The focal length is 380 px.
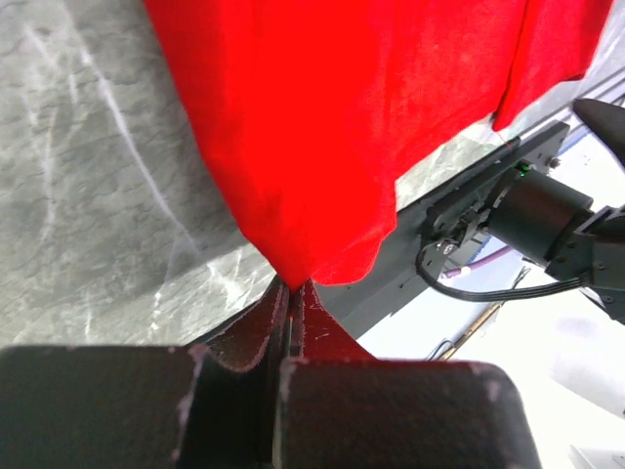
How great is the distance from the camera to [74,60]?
8.8 centimetres

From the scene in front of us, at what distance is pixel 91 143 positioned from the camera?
100 mm

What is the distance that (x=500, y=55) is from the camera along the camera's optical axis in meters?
0.20

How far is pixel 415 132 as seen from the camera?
0.19 m

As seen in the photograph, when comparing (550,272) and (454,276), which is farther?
(454,276)

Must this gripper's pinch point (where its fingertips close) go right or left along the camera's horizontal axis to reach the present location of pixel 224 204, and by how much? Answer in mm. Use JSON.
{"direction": "left", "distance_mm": 27}

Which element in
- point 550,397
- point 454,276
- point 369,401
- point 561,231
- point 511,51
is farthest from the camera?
point 550,397

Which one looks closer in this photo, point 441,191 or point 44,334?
point 44,334

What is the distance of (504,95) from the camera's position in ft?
0.76

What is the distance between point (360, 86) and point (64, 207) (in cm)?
10.3

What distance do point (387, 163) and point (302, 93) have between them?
5.8 centimetres

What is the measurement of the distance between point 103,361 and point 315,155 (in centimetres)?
11.7

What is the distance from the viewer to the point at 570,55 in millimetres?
245

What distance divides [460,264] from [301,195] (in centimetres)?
29.2

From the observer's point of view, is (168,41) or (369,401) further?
(168,41)

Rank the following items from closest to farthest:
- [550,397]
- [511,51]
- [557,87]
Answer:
1. [511,51]
2. [557,87]
3. [550,397]

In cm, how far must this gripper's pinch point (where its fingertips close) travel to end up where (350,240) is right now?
2.8

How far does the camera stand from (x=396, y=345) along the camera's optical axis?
41.0 cm

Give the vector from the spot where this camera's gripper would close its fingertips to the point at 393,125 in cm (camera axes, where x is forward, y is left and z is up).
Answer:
(2.8, -4.4, 7.0)

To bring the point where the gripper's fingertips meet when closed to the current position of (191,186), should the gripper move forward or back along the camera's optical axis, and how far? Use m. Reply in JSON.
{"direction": "back", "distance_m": 0.020}

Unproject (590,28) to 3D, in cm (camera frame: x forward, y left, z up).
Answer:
(24.1, -17.8, 13.3)

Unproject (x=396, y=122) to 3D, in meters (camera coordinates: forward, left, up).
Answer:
(0.178, -0.040, 0.053)

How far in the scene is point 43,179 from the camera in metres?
0.10

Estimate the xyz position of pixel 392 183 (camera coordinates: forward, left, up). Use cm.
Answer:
(17.6, -3.7, 2.5)

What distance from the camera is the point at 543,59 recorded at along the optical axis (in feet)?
0.75

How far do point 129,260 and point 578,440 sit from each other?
921 mm

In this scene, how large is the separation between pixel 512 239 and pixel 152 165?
0.28 m
